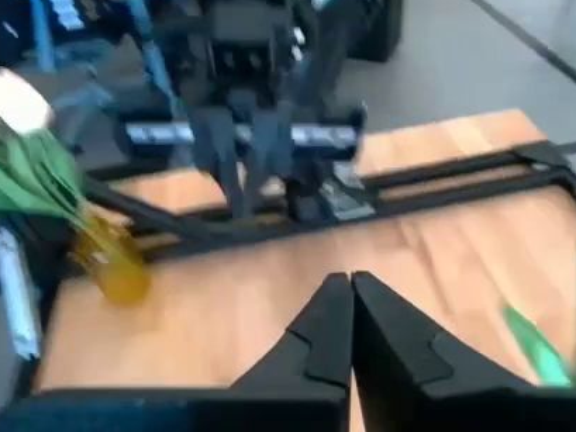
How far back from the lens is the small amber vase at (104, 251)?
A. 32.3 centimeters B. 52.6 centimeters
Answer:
B
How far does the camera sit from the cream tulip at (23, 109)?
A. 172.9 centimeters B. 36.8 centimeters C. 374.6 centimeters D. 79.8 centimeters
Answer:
B
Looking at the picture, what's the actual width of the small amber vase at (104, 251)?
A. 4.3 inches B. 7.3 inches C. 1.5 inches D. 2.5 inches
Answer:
D
